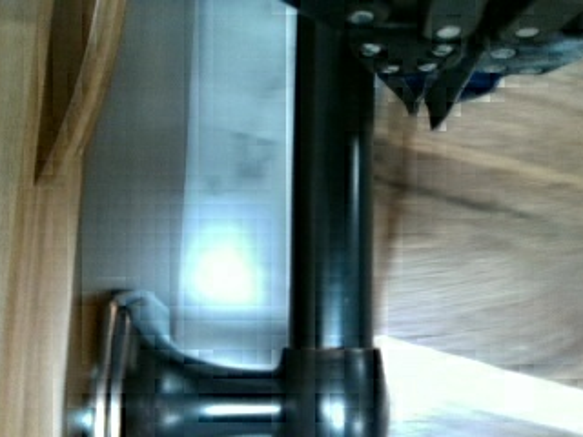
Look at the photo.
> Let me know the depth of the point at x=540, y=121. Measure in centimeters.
Somewhere near 21.7 cm.
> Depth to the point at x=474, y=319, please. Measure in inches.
Somewhere near 8.1 in.
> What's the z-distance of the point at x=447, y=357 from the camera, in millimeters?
That's 203 mm.
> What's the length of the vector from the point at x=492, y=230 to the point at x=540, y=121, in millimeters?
It's about 48 mm.
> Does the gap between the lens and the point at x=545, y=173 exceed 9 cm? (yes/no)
yes
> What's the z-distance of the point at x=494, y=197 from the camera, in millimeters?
It's roughly 213 mm from the lens.
